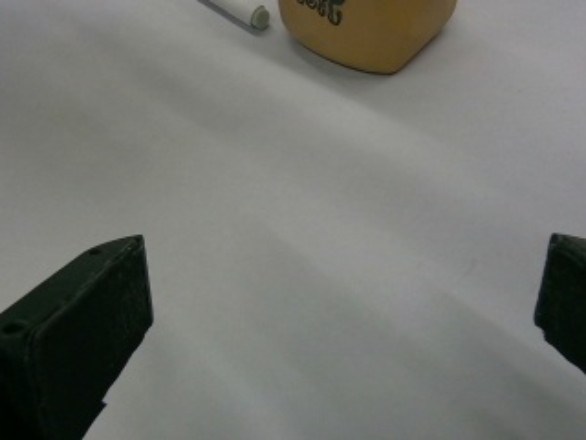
**Question:** depth from camera for the spot at pixel [127, 351]
Reply in plain English.
**Answer:** 0.081 m from the camera.

**Question:** Tell me the distance between the spot at pixel [127, 351] and the spot at pixel [336, 46]. Reply in plain English.
**Answer:** Close to 0.151 m.

**Question:** Camera distance of the spot at pixel [213, 274]? Reply in plain English.
**Answer:** 0.143 m or so.

